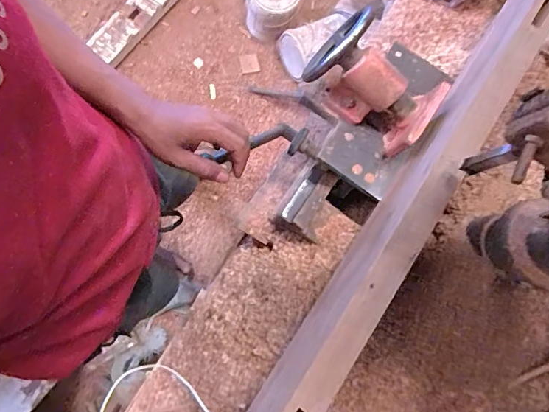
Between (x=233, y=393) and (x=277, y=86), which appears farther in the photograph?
(x=277, y=86)

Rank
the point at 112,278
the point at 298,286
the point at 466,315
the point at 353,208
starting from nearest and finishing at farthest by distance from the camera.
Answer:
1. the point at 112,278
2. the point at 466,315
3. the point at 298,286
4. the point at 353,208

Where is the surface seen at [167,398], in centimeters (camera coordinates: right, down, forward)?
(-16.7, 29.5, 67.7)

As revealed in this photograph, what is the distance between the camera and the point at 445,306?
0.56 metres

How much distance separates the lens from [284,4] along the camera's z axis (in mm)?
1504

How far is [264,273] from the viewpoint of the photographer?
25.81 inches

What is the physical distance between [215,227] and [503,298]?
1001 mm

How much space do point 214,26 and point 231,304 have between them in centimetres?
137.1

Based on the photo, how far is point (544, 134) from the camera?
32.4 cm

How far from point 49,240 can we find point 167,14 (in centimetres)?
159.4

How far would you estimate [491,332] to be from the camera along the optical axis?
57.2 cm

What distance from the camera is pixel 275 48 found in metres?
1.65

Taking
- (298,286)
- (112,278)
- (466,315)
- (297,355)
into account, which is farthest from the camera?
(298,286)

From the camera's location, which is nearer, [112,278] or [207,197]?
[112,278]

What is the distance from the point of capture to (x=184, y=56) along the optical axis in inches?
64.33

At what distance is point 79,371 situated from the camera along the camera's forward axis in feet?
4.45

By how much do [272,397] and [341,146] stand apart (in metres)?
0.32

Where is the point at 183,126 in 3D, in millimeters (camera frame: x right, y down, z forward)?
(-100, -87, 455)

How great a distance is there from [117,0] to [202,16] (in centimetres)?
38.8

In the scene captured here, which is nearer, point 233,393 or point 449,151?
point 449,151

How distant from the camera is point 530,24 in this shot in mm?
548

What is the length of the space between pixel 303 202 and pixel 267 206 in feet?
0.29

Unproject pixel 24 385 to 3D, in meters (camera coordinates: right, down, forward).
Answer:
(-0.719, 0.516, 1.213)
